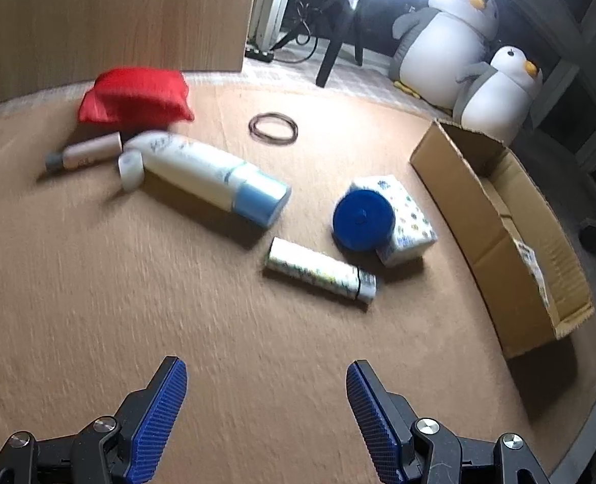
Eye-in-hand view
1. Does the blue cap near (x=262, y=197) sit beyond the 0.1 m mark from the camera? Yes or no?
Yes
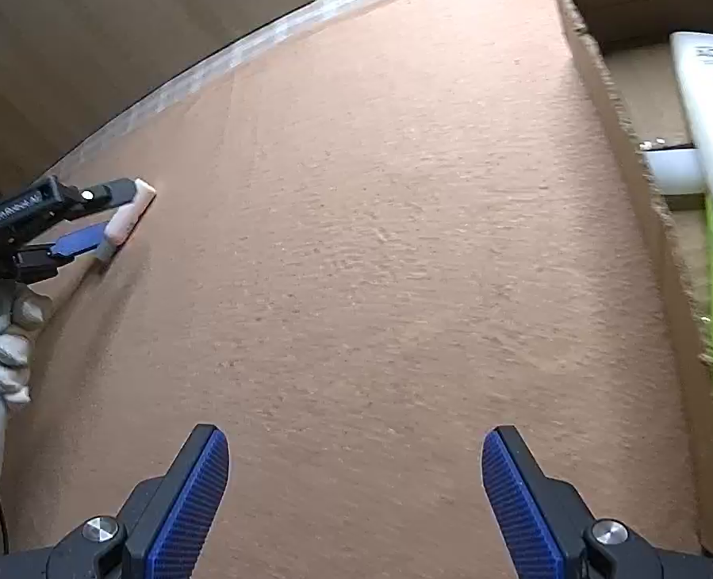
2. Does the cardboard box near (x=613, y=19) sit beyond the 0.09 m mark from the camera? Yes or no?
Yes
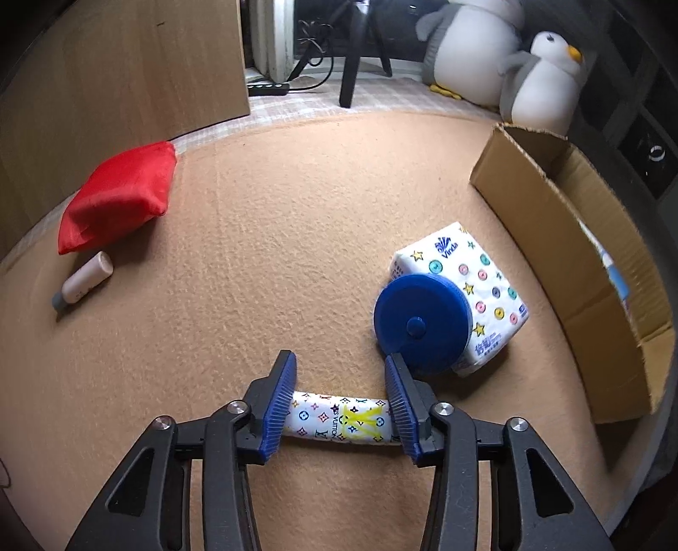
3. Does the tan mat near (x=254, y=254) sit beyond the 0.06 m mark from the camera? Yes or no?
Yes
